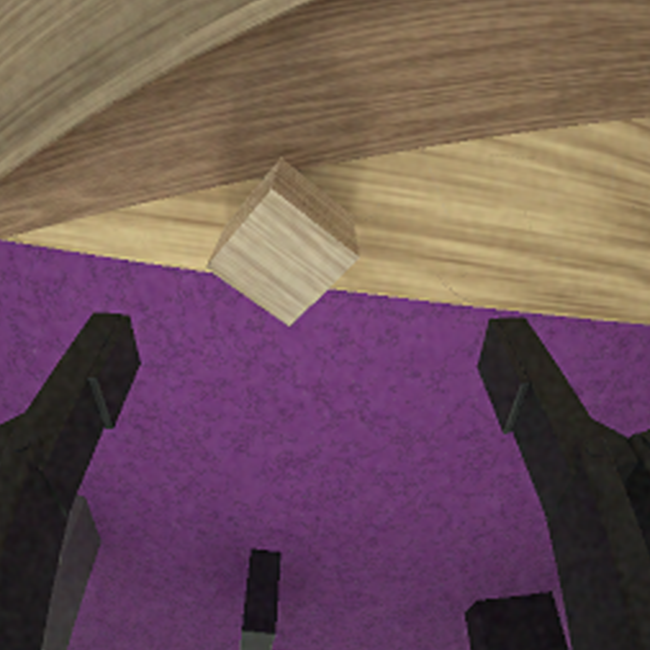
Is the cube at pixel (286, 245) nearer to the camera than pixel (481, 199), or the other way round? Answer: The cube at pixel (286, 245)
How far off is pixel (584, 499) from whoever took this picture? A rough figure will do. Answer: 3 inches
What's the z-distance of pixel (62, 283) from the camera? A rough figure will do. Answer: 39 inches
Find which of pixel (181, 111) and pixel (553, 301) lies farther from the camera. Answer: Pixel (553, 301)
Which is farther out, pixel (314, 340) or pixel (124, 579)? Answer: Pixel (124, 579)
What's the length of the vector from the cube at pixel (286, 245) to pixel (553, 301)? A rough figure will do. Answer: 5 inches
